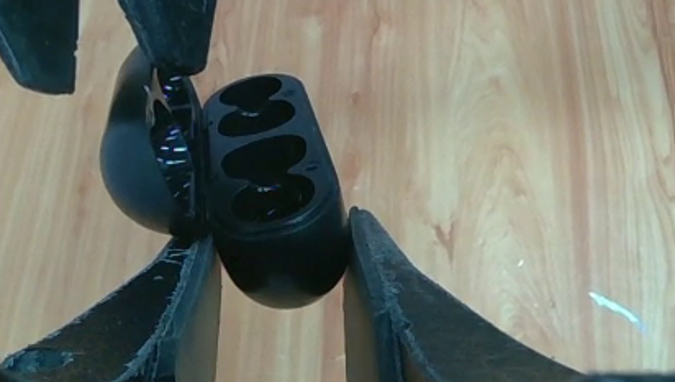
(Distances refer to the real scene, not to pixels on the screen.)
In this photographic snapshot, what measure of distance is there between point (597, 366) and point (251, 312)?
19.3cm

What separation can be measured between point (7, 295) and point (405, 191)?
0.862ft

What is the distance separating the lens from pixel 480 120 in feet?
1.489

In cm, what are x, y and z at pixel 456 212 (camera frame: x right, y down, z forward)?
(7.0, 1.2, 43.3)

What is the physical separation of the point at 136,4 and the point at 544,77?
1.242 ft

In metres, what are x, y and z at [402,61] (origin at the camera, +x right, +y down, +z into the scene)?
(0.043, -0.088, 0.477)

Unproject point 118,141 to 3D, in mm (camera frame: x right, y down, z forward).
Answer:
(-39, -9, 123)

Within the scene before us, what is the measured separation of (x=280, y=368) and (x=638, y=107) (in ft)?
0.877

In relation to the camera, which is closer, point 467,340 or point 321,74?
point 467,340

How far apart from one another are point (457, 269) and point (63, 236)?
0.253m

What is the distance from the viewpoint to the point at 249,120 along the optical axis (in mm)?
132

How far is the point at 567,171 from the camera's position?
1.425ft

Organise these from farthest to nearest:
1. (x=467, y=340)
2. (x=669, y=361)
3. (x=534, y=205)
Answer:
(x=534, y=205) → (x=669, y=361) → (x=467, y=340)

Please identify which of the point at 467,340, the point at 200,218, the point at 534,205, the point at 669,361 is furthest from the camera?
the point at 534,205

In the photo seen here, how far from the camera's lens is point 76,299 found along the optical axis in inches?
17.37

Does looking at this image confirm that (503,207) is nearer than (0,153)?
Yes

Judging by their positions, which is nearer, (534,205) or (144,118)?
(144,118)

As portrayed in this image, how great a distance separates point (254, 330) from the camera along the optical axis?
0.421 meters

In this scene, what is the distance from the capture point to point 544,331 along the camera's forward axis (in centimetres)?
40.2

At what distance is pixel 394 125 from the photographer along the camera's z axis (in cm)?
46.0

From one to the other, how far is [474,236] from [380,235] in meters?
0.309

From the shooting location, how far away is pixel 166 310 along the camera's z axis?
0.091 metres

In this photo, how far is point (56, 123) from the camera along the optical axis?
49.2cm
